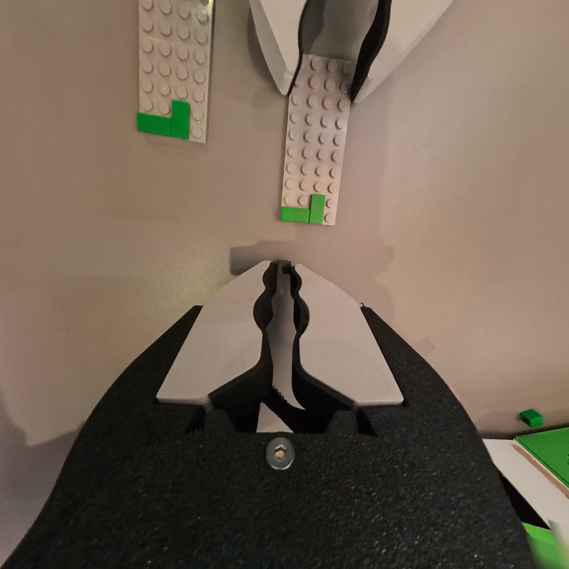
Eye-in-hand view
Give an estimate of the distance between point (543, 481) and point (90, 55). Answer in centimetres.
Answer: 35.7 cm.
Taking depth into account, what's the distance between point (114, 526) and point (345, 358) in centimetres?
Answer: 6.0 cm.
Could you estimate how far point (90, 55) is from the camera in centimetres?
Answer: 11.5 cm.
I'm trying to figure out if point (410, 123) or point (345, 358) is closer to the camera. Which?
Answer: Point (345, 358).
